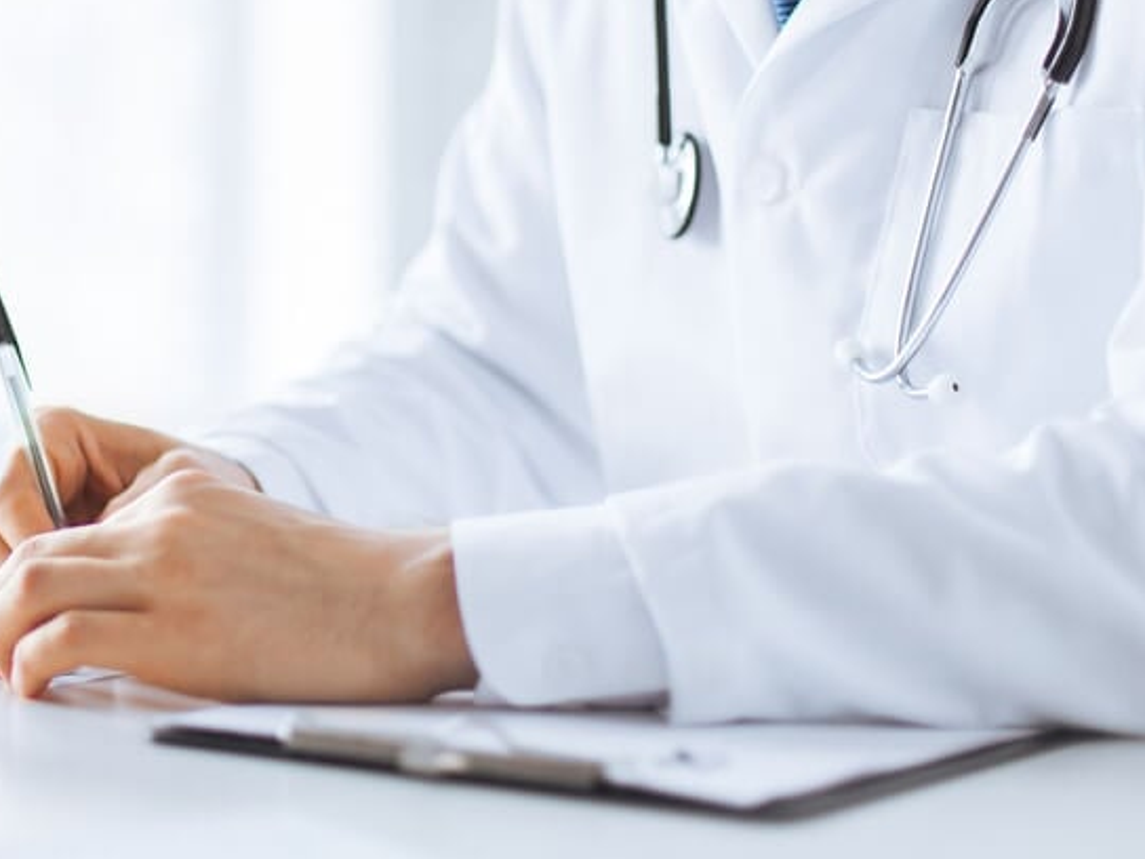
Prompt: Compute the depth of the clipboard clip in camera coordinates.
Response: Around 90.1 centimetres.

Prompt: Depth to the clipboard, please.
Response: Around 92.1 centimetres.

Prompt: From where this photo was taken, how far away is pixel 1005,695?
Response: Around 99.4 centimetres.

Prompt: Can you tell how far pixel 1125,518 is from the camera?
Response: Around 100.7 centimetres.

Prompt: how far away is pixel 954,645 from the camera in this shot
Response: Around 99.2 centimetres.

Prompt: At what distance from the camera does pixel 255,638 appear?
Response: Around 103.7 centimetres.

